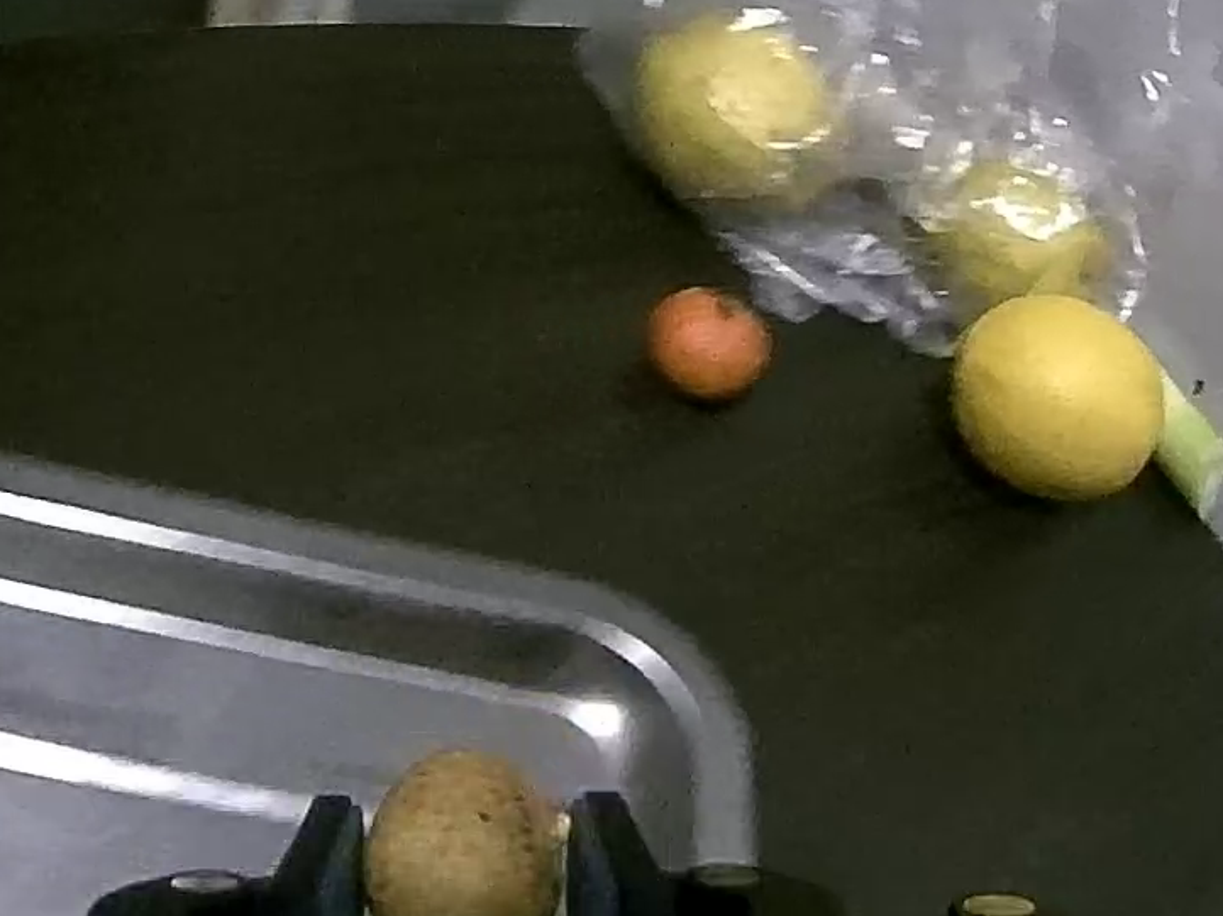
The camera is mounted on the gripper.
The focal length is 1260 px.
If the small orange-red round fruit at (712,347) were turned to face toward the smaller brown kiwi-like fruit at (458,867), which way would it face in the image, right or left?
Left.
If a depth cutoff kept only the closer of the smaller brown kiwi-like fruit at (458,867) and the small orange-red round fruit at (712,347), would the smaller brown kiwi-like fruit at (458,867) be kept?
Yes.
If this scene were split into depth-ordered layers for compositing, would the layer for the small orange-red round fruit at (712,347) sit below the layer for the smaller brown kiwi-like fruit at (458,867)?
Yes.
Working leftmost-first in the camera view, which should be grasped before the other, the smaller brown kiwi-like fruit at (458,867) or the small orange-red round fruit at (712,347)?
The smaller brown kiwi-like fruit.
